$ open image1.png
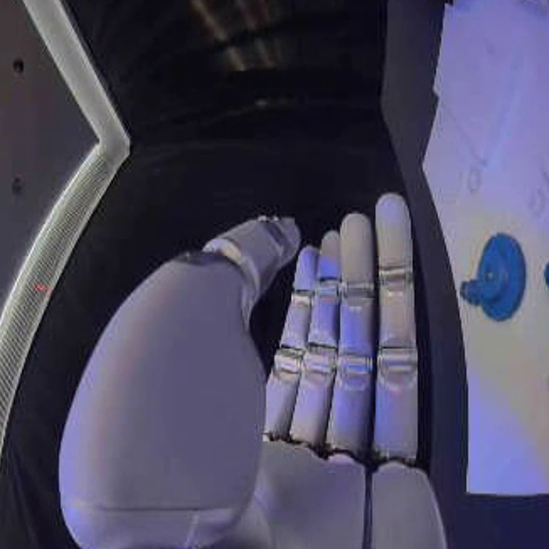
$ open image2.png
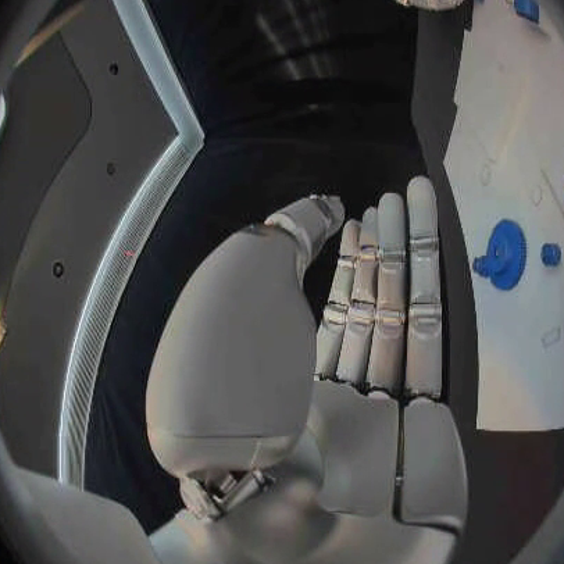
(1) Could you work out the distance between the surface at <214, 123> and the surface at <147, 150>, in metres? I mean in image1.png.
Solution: 0.54
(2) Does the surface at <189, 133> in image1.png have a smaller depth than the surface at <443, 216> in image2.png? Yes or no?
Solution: No.
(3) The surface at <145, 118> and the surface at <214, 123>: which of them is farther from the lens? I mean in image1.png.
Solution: surface at <145, 118>
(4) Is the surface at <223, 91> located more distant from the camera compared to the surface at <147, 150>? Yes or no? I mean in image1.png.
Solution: No.
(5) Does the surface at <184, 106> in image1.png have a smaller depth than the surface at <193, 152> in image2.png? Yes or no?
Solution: Yes.
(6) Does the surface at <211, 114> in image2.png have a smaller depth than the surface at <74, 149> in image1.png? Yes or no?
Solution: No.
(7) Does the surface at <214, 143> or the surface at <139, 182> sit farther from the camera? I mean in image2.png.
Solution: surface at <214, 143>
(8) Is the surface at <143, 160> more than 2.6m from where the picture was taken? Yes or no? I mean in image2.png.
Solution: No.
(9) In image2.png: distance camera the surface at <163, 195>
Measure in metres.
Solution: 1.26
